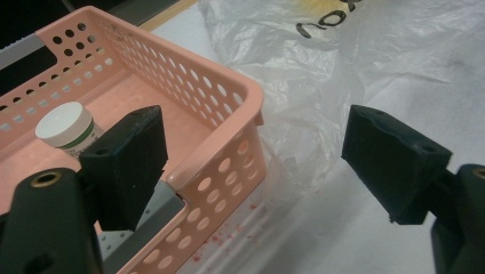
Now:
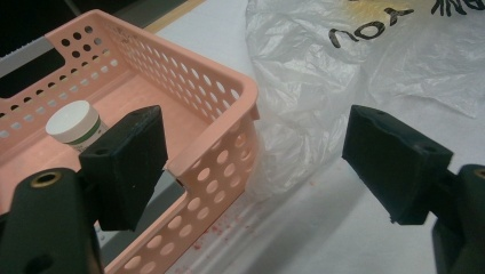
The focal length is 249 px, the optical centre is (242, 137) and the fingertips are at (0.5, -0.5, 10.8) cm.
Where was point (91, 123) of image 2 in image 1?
[83, 125]
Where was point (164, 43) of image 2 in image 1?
[160, 42]
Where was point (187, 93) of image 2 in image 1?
[185, 94]
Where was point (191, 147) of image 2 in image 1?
[192, 157]
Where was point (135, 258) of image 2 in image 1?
out of view
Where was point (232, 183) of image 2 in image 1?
[234, 191]
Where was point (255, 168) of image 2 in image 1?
[257, 174]
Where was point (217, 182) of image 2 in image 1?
[219, 191]
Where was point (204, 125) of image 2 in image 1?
[203, 127]
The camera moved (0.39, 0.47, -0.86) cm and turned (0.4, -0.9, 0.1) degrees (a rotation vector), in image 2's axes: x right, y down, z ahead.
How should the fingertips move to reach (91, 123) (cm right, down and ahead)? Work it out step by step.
Match in image 1: (83, 125)
Lens distortion: small
Without the rotation = (83, 125) rotated by (-0.4, 0.9, -0.1) degrees = (88, 127)
Shift in y = 127 - 123 = 4 px, too small to triangulate
Estimated depth ≈ 21.2 cm
Right of the camera = (x - centre x) · depth / focal length = (91 - 242) · 21.2 / 249 = -12.9 cm
Down from the camera = (y - centre y) · depth / focal length = (123 - 137) · 21.2 / 249 = -1.2 cm
From the fingertips = (right, down, depth) - fingertips = (-12.9, -1.2, 21.2) - (0.5, -0.5, 10.8) = (-13.4, -0.7, 10.4) cm
Between the fingers? no
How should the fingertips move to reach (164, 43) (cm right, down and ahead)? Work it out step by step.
Match in image 1: (160, 42)
Lens distortion: small
Without the rotation = (160, 42) rotated by (-0.4, 0.9, -0.1) degrees = (164, 45)
Shift in y = 45 - 43 = 2 px, too small to triangulate
Estimated depth ≈ 19.4 cm
Right of the camera = (x - centre x) · depth / focal length = (164 - 242) · 19.4 / 249 = -6.1 cm
Down from the camera = (y - centre y) · depth / focal length = (43 - 137) · 19.4 / 249 = -7.3 cm
From the fingertips = (right, down, depth) - fingertips = (-6.1, -7.3, 19.4) - (0.5, -0.5, 10.8) = (-6.6, -6.8, 8.6) cm
Between the fingers? no
